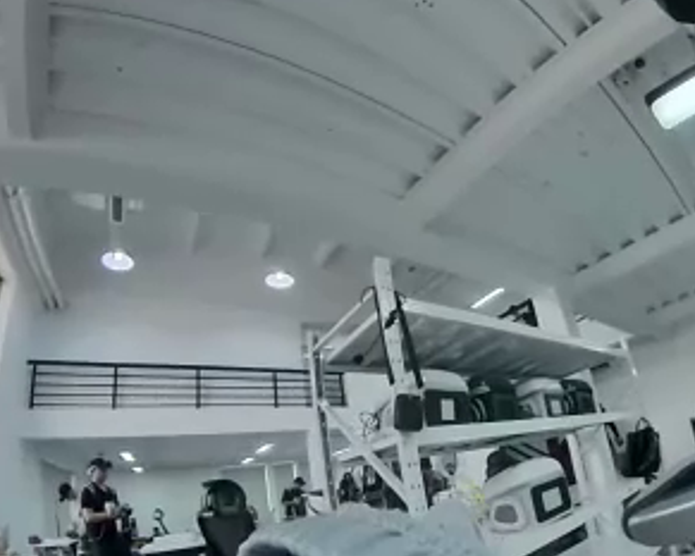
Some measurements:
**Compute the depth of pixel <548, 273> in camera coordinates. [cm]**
approx. 281.1 centimeters

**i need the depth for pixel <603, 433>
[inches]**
approx. 81.1 inches

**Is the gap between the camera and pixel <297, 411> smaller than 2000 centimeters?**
yes

